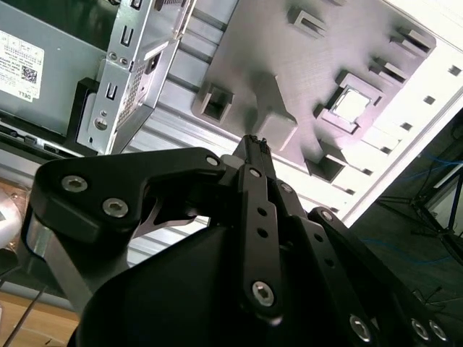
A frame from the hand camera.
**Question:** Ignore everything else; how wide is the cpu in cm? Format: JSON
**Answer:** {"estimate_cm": 3.7}

